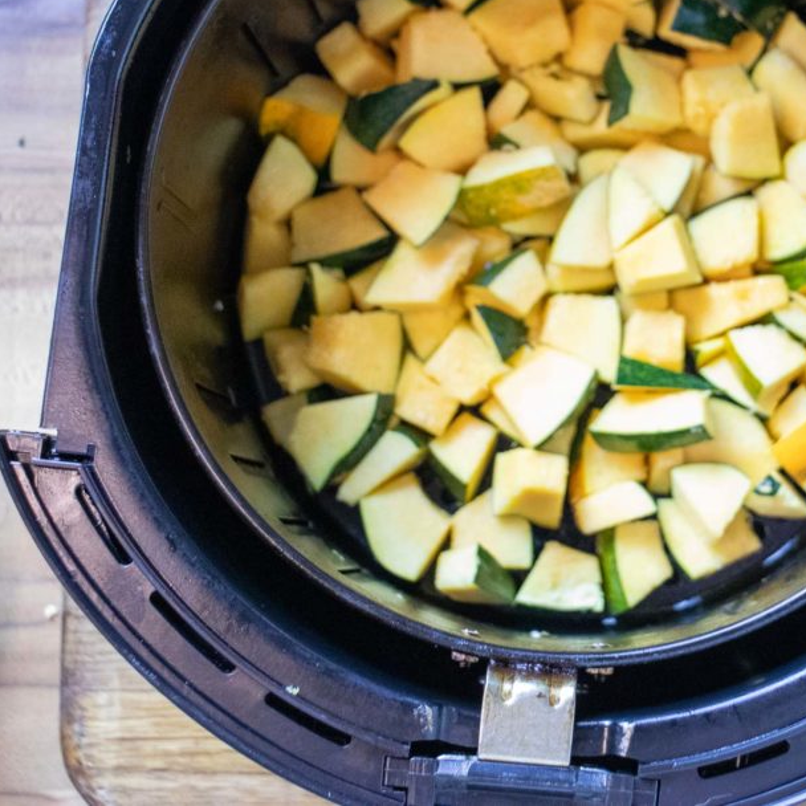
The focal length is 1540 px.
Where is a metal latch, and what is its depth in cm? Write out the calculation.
Location: (528, 715)
Edge pixels: (511, 761), (545, 668)
Apparent span = √((545 - 511)² + (761 - 668)²) = 99 px
Physical span ≈ 2.1 cm
Distance = focal length × physical span / apparent span = 1540 × 2.1 / 99 = 32.7 cm
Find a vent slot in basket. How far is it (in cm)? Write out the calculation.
Location: (744, 760)
Edge pixels: (700, 774), (788, 747)
Apparent span = √((788 - 700)² + (774 - 747)²) = 92 px
Physical span ≈ 2.0 cm
Distance = focal length × physical span / apparent span = 1540 × 2.0 / 92 = 33.5 cm
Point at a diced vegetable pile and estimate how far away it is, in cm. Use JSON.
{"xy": [574, 267], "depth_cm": 40.7}
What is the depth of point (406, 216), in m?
0.41
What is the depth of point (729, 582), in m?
0.40
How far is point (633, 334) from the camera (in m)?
0.41
